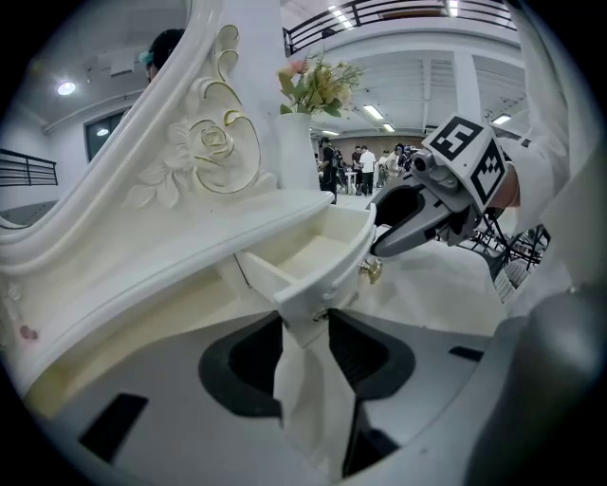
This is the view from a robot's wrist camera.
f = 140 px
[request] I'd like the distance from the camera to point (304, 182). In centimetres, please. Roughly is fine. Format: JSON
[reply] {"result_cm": 29}
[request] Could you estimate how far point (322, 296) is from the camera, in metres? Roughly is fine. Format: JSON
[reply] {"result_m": 0.10}
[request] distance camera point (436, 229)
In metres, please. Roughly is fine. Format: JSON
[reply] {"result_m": 0.12}
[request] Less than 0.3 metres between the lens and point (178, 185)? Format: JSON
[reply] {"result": true}
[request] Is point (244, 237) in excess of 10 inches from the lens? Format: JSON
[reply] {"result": false}
